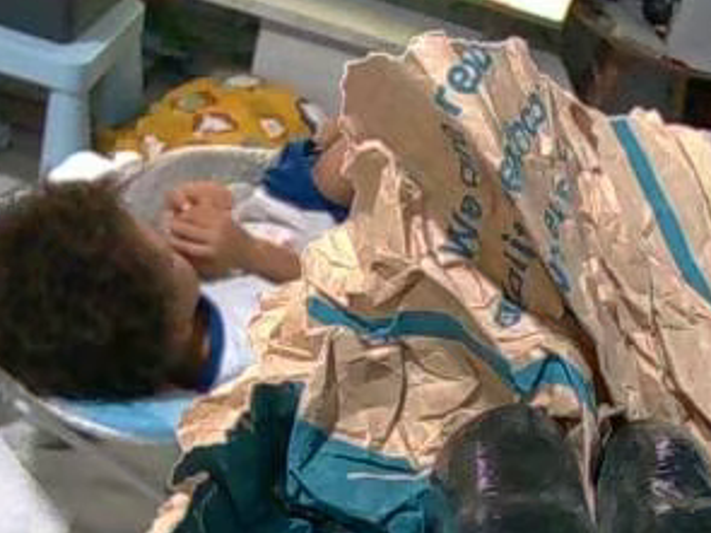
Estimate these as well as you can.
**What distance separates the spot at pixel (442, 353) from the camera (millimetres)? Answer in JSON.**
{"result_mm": 112}

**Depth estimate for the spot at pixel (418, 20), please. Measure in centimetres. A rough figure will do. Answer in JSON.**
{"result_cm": 168}

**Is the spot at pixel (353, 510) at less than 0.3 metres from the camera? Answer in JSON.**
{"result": true}

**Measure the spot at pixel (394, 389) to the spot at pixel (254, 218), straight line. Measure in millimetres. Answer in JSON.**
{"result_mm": 982}

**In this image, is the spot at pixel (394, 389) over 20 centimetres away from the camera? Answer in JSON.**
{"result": false}

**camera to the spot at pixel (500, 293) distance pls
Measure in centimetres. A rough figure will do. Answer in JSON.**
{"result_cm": 11}

